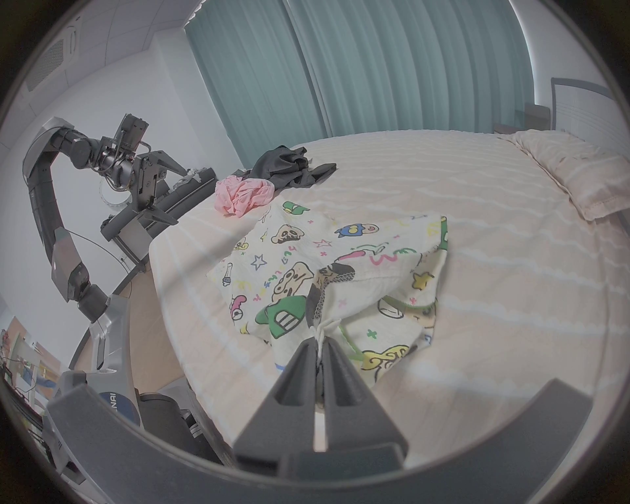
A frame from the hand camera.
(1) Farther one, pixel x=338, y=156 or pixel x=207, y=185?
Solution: Pixel x=207, y=185
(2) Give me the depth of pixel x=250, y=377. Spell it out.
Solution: Fifteen centimetres
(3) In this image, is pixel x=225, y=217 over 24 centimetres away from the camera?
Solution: Yes
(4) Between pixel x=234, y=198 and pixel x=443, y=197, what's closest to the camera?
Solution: Pixel x=443, y=197
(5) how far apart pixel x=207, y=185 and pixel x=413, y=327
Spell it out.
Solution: Two hundred sixty-three centimetres
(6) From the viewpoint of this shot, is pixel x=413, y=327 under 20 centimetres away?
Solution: Yes
